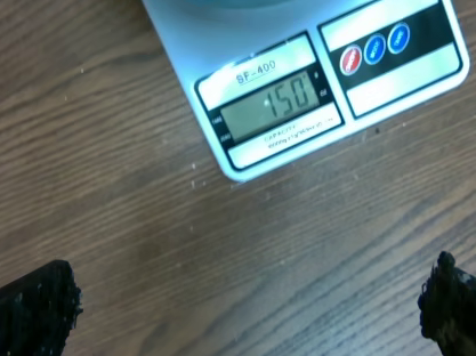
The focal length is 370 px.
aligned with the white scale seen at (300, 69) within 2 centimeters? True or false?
False
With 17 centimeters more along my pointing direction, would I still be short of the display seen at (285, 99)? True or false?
False
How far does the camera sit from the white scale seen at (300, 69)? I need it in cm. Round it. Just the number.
20
